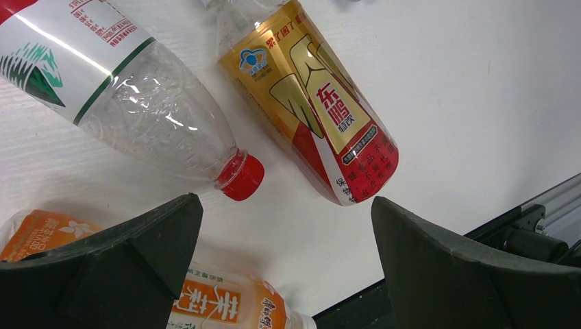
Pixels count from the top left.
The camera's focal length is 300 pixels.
Q: Suppose the lens faces south horizontally: is the red-capped bottle at x=151, y=116 more to the west or east of the image centre?
A: East.
Q: If the orange bottle at x=212, y=302 were shoved straight away from the red-gold bottle at x=322, y=110, which way would it slide in the camera's view, left or right?
A: Left.
Q: If a wipe transition reveals the image starting from the left edge, is the gripper revealed before or after the red-capped bottle at x=151, y=116?
A: After.
Q: Should I tell a person facing the camera to turn to their left from the orange bottle at x=212, y=302 to find the red-gold bottle at x=322, y=110?
A: Yes.
Q: Sorting the orange bottle at x=212, y=302 and the red-capped bottle at x=151, y=116 by pixel row counted from the top, smallest first, which ends up first in the list: the red-capped bottle at x=151, y=116 or the orange bottle at x=212, y=302?
A: The red-capped bottle.
